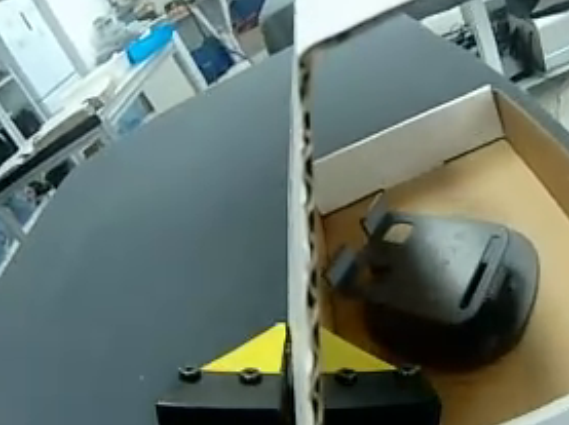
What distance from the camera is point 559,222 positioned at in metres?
0.20

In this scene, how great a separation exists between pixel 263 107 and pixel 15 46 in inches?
148.39

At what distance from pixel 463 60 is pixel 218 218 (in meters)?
0.28

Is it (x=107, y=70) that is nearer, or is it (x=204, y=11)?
(x=107, y=70)

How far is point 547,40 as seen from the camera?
4.256ft

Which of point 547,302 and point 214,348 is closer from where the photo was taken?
point 547,302

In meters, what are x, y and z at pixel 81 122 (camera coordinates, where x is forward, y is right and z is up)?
(1.322, -0.687, 0.293)

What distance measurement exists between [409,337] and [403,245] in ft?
0.18

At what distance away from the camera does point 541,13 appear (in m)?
1.29

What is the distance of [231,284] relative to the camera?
30.4cm

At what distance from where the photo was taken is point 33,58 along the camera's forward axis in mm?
3352

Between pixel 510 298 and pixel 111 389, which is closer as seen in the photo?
pixel 510 298

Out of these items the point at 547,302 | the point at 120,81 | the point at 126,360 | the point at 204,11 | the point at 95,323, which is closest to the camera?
the point at 547,302

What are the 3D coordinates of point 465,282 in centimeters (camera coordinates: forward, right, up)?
(19.6, 8.7, -3.5)

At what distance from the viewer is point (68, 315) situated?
0.38 meters

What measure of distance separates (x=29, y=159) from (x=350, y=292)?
1534 millimetres

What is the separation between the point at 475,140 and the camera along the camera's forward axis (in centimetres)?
28.0

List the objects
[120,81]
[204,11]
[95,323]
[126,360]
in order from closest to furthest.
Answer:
[126,360], [95,323], [120,81], [204,11]

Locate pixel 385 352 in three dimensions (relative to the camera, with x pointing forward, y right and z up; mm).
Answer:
(206, 50, -71)

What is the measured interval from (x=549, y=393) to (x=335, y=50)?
0.54 m

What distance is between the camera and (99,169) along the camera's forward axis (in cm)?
69.9

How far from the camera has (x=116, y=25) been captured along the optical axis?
415.2 centimetres

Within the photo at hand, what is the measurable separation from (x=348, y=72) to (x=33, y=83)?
12.310 feet
